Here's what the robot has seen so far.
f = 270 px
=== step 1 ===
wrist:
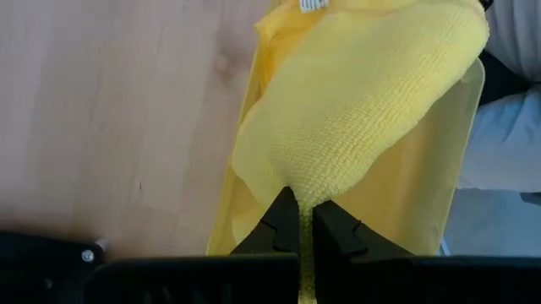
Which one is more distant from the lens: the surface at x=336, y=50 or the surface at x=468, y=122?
The surface at x=468, y=122 is the more distant one.
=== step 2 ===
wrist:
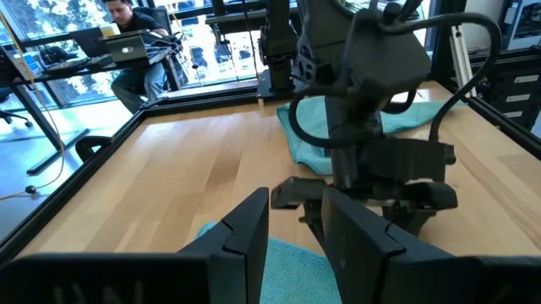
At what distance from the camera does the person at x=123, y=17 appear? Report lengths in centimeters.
Around 214.8cm.
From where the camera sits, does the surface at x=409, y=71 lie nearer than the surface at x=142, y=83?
Yes.
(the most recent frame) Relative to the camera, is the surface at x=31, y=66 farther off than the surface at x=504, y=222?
Yes.
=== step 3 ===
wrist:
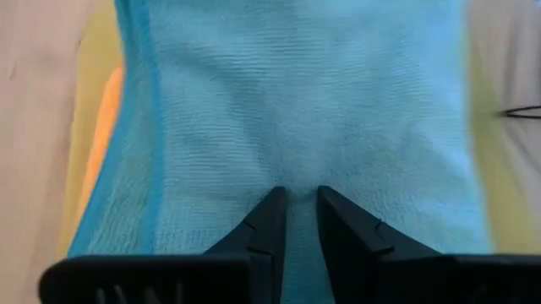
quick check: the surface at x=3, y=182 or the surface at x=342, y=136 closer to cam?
The nearer one is the surface at x=342, y=136.
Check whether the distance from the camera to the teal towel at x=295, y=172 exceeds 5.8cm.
Yes.
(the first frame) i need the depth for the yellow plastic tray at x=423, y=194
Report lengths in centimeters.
Its depth is about 24.1cm.
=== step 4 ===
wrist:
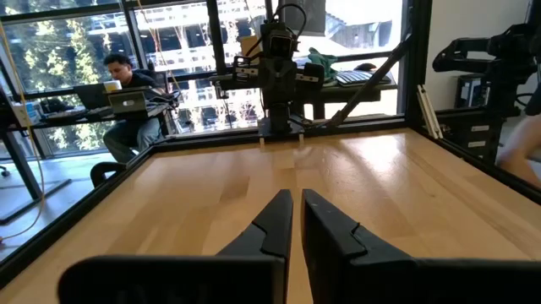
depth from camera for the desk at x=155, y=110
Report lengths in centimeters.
200.0cm or so.
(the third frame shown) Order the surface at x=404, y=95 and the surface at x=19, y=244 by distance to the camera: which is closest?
The surface at x=404, y=95 sits closer.
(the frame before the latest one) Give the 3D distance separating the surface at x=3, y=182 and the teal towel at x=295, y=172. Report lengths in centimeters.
I'd say 16.4cm.
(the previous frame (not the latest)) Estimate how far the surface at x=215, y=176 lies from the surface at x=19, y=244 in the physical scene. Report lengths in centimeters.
Best guess: 12.3cm.
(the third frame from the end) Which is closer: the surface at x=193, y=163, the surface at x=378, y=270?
I'd say the surface at x=378, y=270.
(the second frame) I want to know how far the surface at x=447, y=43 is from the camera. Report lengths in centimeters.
Roughly 58.3cm.
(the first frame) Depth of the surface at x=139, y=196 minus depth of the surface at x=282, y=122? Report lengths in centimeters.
13.8cm.
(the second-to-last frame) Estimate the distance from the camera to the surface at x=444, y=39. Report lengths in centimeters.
Close to 13.0cm.
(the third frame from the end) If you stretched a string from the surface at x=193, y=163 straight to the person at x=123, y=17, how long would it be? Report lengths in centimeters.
Around 224.6cm.
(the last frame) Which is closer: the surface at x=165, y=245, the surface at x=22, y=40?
The surface at x=165, y=245 is nearer.
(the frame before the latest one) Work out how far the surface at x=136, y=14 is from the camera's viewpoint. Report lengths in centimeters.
Depth: 11.6cm.
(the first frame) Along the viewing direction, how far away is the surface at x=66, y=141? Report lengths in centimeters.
The surface at x=66, y=141 sits about 23.7cm away.
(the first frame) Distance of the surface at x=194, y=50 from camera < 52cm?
Yes.
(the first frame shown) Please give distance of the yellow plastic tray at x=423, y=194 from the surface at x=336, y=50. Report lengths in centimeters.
It's about 18.1cm.
